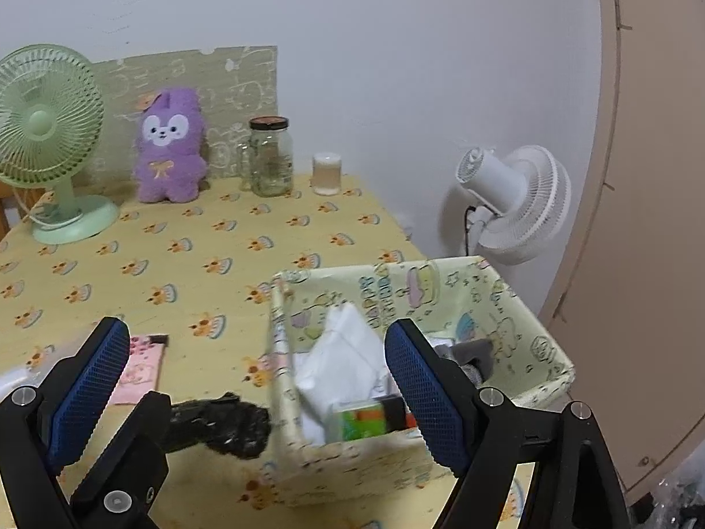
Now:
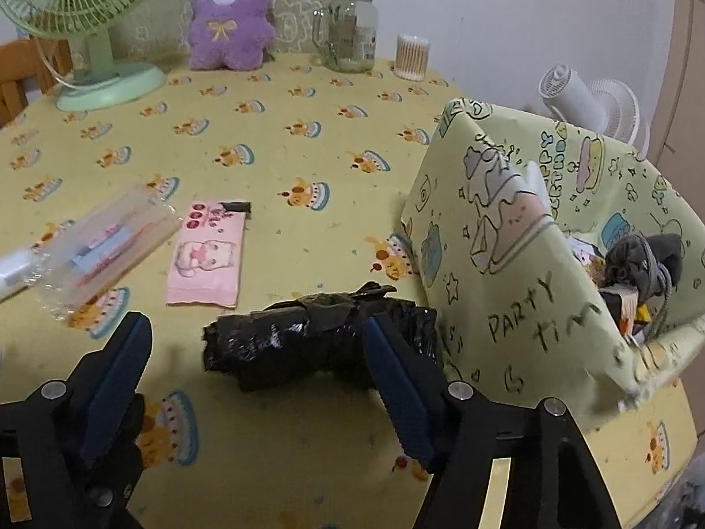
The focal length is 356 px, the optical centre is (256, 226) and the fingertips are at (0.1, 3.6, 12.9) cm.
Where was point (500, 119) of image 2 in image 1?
[316, 279]
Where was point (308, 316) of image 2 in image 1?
[179, 413]
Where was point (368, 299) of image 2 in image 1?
[220, 404]
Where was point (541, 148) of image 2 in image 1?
[361, 289]
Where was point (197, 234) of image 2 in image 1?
[131, 360]
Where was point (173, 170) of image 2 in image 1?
[119, 307]
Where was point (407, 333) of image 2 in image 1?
[242, 425]
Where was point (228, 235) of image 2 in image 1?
[150, 360]
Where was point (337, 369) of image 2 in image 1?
[206, 442]
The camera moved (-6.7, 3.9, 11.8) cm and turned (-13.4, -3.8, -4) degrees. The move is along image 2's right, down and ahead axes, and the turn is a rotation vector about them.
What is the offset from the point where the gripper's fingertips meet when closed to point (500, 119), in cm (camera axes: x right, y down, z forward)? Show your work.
In image 1: (316, 279)
Lens distortion: too large to triangulate
Estimated depth ≈ 15.3 cm
Right of the camera ≈ 13.2 cm
Down from the camera ≈ -5.8 cm
Offset = (right, down, depth) - fingertips = (13.2, -5.8, 15.3) - (0.1, 3.6, 12.9) = (13.1, -9.4, 2.4) cm
Would closing now pinch that exact spot? no
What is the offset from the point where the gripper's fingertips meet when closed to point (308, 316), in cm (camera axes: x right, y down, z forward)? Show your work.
In image 1: (179, 413)
Lens distortion: too large to triangulate
Estimated depth ≈ 13.5 cm
Right of the camera = (x - centre x) * depth / focal length = (308 - 256) * 13.5 / 356 = 2.0 cm
Down from the camera = (y - centre y) * depth / focal length = (316 - 226) * 13.5 / 356 = 3.4 cm
Offset = (right, down, depth) - fingertips = (2.0, 3.4, 13.5) - (0.1, 3.6, 12.9) = (1.9, -0.2, 0.6) cm
Would closing now pinch that exact spot? maybe
